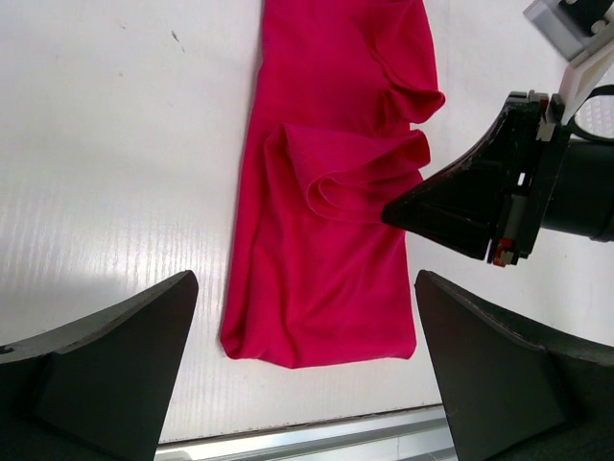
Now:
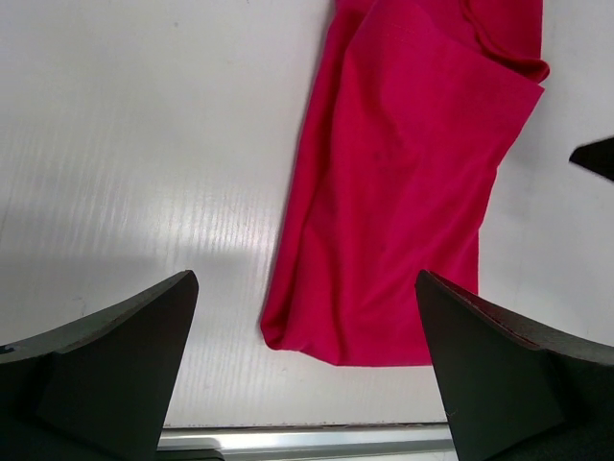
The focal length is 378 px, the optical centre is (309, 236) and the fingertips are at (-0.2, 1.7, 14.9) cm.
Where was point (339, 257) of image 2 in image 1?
[285, 270]
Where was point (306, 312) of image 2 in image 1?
[260, 322]
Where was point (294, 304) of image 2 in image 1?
[249, 316]
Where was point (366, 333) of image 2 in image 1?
[315, 336]
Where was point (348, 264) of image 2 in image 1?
[293, 276]
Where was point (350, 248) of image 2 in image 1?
[294, 261]
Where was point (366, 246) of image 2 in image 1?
[307, 259]
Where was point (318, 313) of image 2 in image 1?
[271, 321]
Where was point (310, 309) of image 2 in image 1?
[264, 319]
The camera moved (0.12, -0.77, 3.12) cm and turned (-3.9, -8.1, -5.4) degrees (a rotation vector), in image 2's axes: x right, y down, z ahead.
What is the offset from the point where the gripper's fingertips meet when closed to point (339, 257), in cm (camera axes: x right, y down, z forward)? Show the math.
Match in image 1: (285, 270)
Lens distortion: small
With the camera's turn undone = (285, 270) rotated by (3.9, 8.1, 5.4) degrees = (337, 244)
Disparity in y = 244 − 257 = -13 px
Pixels from centre = 244 − 236 = 8 px
Depth = (focal length × move down − pixels from centre × move ahead) / disparity = (378 × (-0.77) − 8 × 3.12) / (-13) = (-291.06 − 24.96) / (-13) = -316.02 / (-13) = 24.3 cm
Right of the camera = (x − centre x) × depth / focal length = (339 − 309) × 24.3 / 378 = 1.9 cm
Down from the camera = (y − centre y) × depth / focal length = (257 − 236) × 24.3 / 378 = 1.4 cm
From the fingertips = (right, down, depth) − fingertips = (1.9, 1.4, 24.3) − (-0.2, 1.7, 14.9) = (2.1, -0.3, 9.4) cm
Between the fingers? no
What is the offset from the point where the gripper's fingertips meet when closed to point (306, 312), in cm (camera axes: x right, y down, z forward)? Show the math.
Match in image 1: (260, 322)
Lens distortion: small
With the camera's turn undone = (260, 322) rotated by (3.9, 8.1, 5.4) degrees = (307, 292)
Disparity in y = 292 − 312 = -20 px
Pixels from centre = 292 − 236 = 56 px
Depth = (focal length × move down − pixels from centre × move ahead) / disparity = (378 × (-0.77) − 56 × 3.12) / (-20) = (-291.06 − 174.72) / (-20) = -465.78 / (-20) = 23.3 cm
Right of the camera = (x − centre x) × depth / focal length = (306 − 309) × 23.3 / 378 = -0.2 cm
Down from the camera = (y − centre y) × depth / focal length = (312 − 236) × 23.3 / 378 = 4.7 cm
From the fingertips = (right, down, depth) − fingertips = (-0.2, 4.7, 23.3) − (-0.2, 1.7, 14.9) = (0.0, 3.0, 8.4) cm
Between the fingers? no
